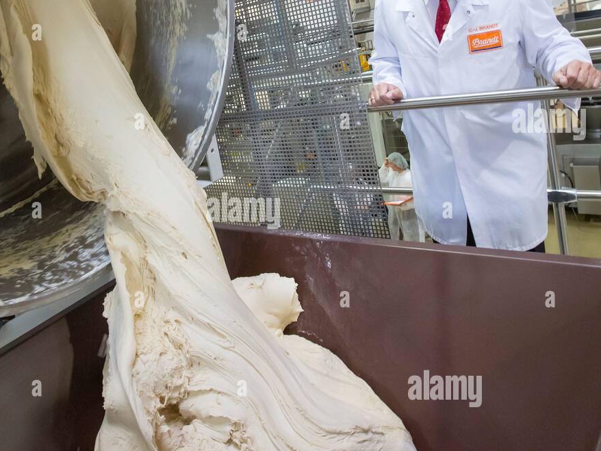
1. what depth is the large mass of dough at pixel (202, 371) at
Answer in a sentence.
The large mass of dough at pixel (202, 371) has a depth from the camera of 1904 millimeters.
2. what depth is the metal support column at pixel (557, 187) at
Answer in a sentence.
The metal support column at pixel (557, 187) has a depth from the camera of 2880 millimeters.
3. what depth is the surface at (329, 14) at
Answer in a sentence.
The surface at (329, 14) has a depth from the camera of 2519 millimeters.
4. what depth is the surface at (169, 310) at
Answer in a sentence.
The surface at (169, 310) has a depth from the camera of 1946 millimeters.
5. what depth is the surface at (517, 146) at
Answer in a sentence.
The surface at (517, 146) has a depth from the camera of 2630 millimeters.
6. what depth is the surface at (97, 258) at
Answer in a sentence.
The surface at (97, 258) has a depth from the camera of 2097 millimeters.
